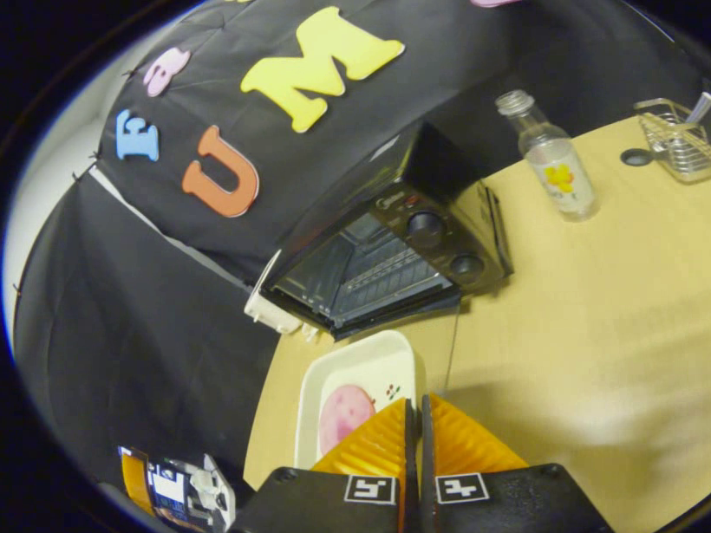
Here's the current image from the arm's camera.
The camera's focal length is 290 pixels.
Guess how far point [264, 444] is from the lens.
Answer: That's 0.569m.
How far away from the viewer does point [473, 123] sit?
Answer: Depth: 0.486m.
I'd like the distance from the camera to point [326, 142].
Answer: Estimated at 0.626m.
how far point [341, 410] from point [264, 444]
Answer: Somewhere around 0.600m.
What's the range from the camera to point [200, 334]?
Answer: Somewhere near 1.026m.
What's the range from the camera to point [329, 112]?
Answer: Approximately 0.565m.
Depth reading at point [341, 410]?
Answer: It's 0.188m away.
